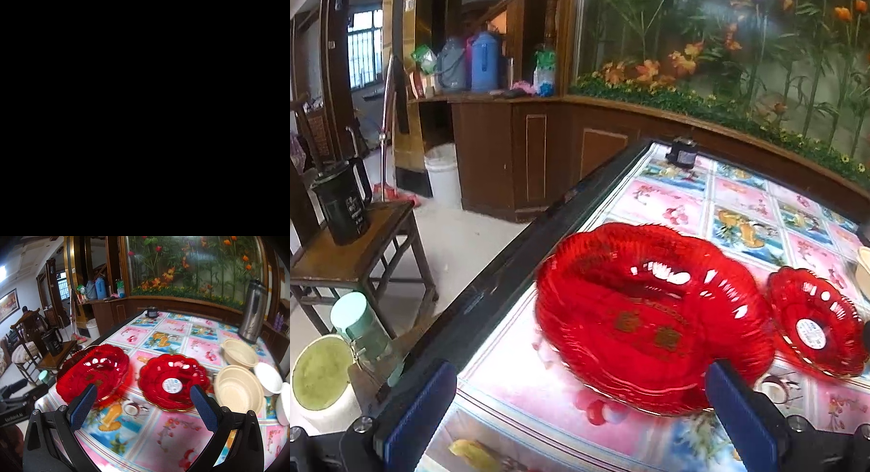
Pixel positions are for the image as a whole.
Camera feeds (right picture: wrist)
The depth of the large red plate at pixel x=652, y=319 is 10.3 in.
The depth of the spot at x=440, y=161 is 67.7 in.
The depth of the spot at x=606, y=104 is 52.3 in.
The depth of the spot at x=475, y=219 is 68.7 in.
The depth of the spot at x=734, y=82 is 43.8 in.
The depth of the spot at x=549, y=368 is 8.4 in.
